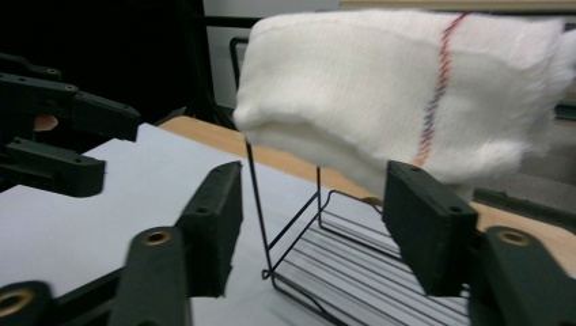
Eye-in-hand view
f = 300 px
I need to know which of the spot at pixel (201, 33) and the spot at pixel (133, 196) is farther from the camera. spot at pixel (201, 33)
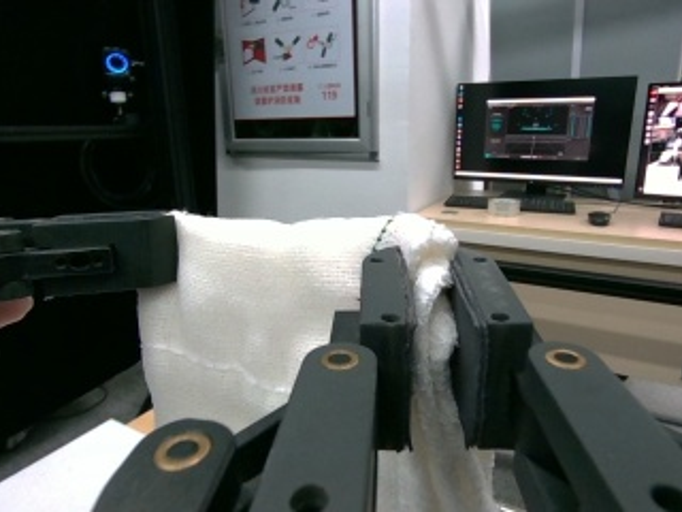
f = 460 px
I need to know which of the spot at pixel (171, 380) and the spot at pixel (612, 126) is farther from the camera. spot at pixel (612, 126)
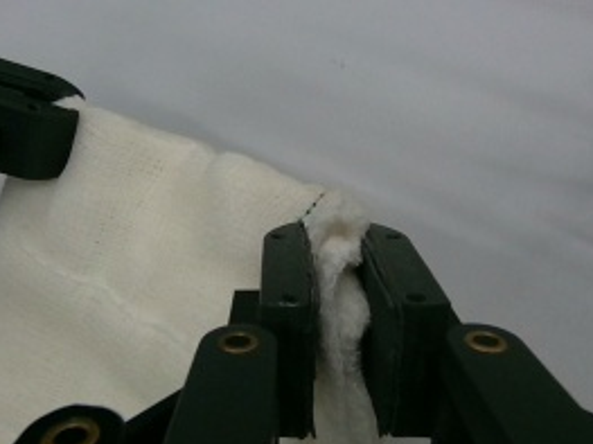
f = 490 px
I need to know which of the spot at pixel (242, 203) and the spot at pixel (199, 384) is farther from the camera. spot at pixel (242, 203)
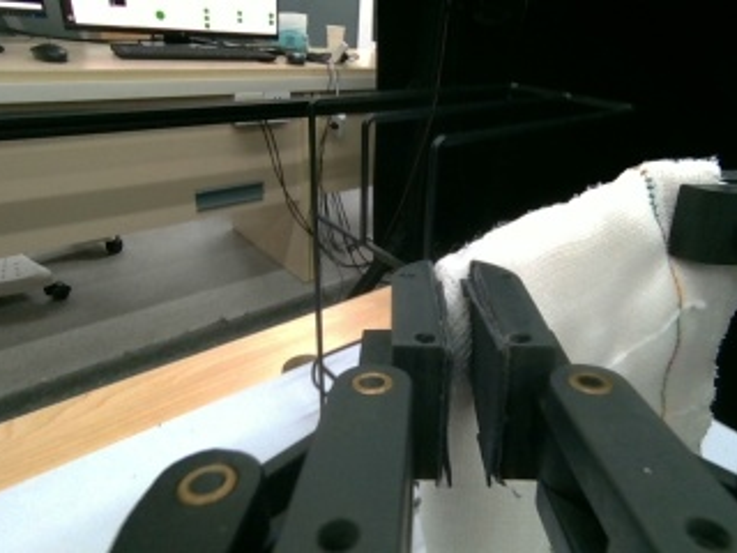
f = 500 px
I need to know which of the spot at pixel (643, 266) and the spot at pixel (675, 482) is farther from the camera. spot at pixel (643, 266)
